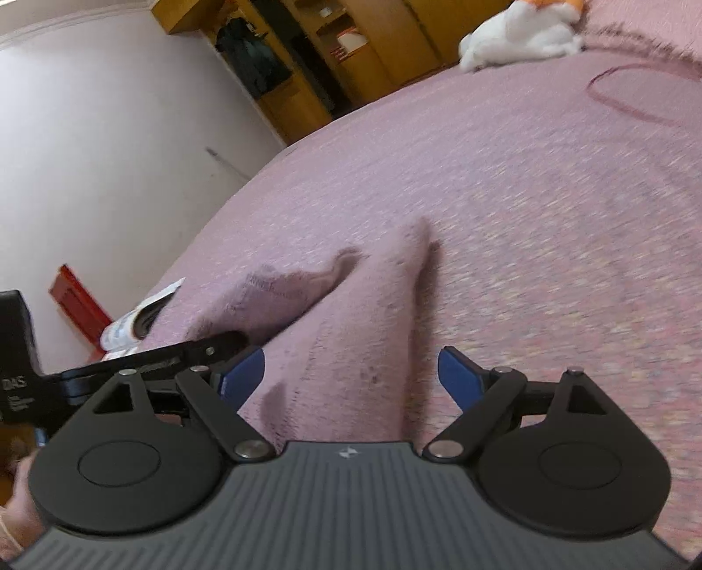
1. Of the spot at pixel [199, 26] and the bed at [548, 197], is the latter farther from the camera?
a) Yes b) No
b) No
2. what is the distance from camera to the spot at pixel [209, 26] minus the distance to the spot at pixel [605, 405]
a) 0.8 m b) 2.5 m c) 1.4 m d) 0.5 m
b) 2.5 m
3. Camera-to-spot at pixel [197, 30] range?
a) 2.5 m b) 5.5 m
a) 2.5 m
4. Is the spot at pixel [521, 178] nearer the camera than the spot at pixel [196, 187] is?
a) Yes b) No
a) Yes
5. Estimate depth: the spot at pixel [514, 105].
a) 0.3 m b) 0.1 m c) 0.5 m
c) 0.5 m
